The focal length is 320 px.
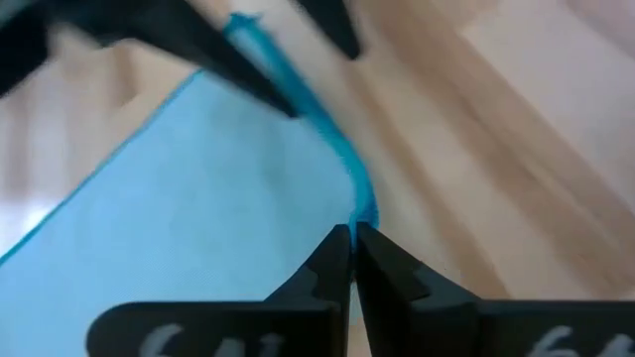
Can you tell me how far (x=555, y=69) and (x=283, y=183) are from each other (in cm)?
11.8

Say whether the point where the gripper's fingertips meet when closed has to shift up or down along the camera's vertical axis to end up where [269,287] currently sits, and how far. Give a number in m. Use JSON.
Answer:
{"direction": "down", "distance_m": 0.027}

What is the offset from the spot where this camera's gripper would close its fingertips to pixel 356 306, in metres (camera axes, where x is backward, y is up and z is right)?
(-0.014, -0.029, 0.004)

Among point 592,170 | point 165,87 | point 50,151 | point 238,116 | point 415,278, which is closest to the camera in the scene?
point 415,278

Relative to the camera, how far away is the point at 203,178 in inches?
6.96

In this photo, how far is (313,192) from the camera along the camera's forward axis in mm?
145

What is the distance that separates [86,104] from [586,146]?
31.7cm

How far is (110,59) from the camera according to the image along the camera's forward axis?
259 mm

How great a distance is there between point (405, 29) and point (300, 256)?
0.114 m

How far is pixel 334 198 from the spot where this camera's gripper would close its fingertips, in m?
0.032

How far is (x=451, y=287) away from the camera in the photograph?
63 millimetres

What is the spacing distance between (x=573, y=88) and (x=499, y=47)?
0.104ft

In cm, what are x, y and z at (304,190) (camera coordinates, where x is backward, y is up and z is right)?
(-14.7, -0.4, -0.7)

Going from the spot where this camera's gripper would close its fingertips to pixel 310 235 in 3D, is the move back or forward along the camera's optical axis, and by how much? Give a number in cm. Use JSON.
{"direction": "forward", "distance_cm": 3.0}

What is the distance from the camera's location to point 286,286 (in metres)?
0.064

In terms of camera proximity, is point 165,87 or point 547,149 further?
point 165,87

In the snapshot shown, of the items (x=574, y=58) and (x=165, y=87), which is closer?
(x=574, y=58)

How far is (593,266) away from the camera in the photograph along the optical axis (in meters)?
0.097

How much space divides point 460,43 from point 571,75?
1.67 inches

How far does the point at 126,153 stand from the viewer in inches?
8.43

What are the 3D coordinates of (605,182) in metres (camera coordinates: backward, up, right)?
(-0.101, 0.000, 0.091)

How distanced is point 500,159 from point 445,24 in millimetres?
67

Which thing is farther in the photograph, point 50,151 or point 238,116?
point 50,151

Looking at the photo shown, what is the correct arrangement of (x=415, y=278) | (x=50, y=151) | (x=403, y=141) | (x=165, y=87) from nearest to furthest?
(x=415, y=278) → (x=403, y=141) → (x=165, y=87) → (x=50, y=151)

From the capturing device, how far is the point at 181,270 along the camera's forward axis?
0.165 meters

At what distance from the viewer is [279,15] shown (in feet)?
0.616

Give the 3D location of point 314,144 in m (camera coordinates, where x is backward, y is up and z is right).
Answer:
(-0.152, 0.018, -0.003)
